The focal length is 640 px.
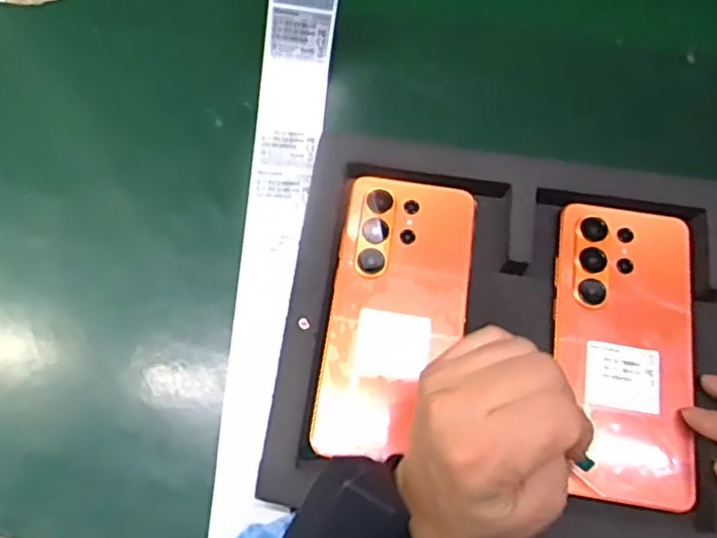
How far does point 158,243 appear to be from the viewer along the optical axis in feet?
1.338

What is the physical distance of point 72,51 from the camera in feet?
1.498

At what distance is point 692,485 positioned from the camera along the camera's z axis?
358 mm

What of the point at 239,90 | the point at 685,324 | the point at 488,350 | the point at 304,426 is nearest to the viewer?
the point at 488,350

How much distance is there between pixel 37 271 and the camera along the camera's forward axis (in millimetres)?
393

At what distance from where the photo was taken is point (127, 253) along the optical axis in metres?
0.403

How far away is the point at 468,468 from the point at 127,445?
8.81 inches

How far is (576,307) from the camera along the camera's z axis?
15.19 inches

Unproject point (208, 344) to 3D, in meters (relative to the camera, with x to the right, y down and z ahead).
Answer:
(-0.093, 0.046, 0.392)

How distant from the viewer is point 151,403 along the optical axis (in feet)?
1.237

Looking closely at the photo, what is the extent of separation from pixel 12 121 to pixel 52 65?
0.052 m

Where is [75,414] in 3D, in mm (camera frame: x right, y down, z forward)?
(-166, 85, 369)

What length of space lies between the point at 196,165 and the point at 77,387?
0.523ft

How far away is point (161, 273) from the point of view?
0.402m

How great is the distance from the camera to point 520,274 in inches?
15.61

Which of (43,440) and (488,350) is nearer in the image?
(488,350)

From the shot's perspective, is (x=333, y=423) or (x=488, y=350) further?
(x=333, y=423)

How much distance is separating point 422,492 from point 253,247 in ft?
0.656

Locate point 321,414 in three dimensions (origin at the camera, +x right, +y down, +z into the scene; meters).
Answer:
(-0.021, 0.081, 0.357)

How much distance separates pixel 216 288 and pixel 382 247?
107mm

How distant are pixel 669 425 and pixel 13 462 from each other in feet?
1.213

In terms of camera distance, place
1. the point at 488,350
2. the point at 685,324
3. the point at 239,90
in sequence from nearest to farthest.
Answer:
the point at 488,350 < the point at 685,324 < the point at 239,90

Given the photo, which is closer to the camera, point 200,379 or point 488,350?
point 488,350
